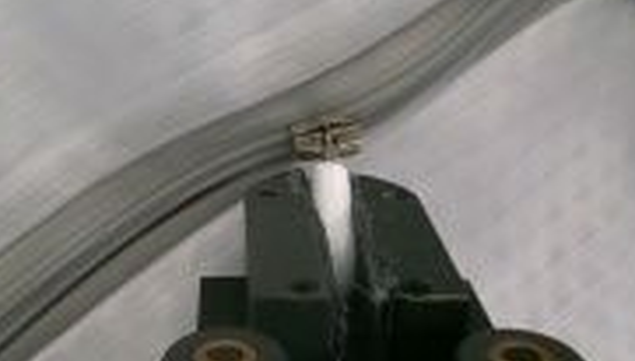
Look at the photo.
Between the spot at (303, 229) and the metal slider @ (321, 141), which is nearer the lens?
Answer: the spot at (303, 229)
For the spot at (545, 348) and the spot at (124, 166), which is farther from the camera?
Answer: the spot at (124, 166)
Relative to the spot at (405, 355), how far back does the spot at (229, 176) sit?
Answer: approximately 5.2 centimetres
